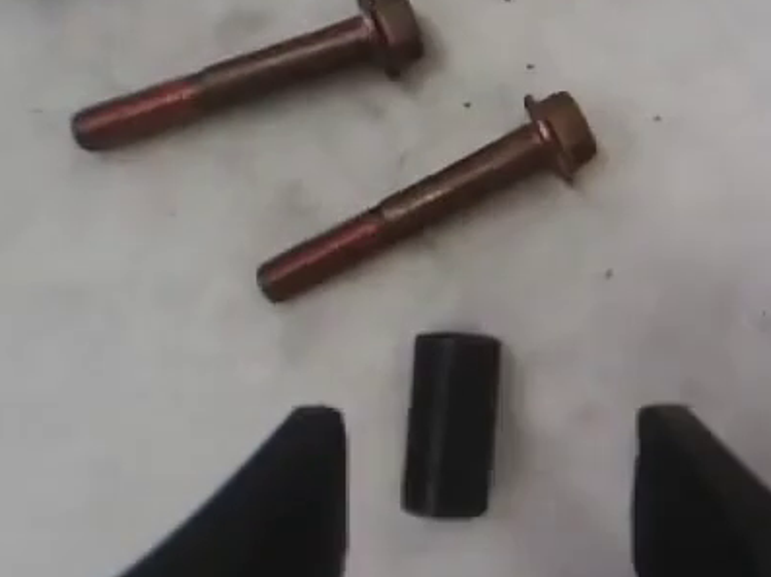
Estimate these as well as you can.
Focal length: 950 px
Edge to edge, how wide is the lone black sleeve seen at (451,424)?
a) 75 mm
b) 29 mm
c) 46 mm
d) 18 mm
d
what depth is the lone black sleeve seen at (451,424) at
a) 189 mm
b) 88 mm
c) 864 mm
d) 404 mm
a
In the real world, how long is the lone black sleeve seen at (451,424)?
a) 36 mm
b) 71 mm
a
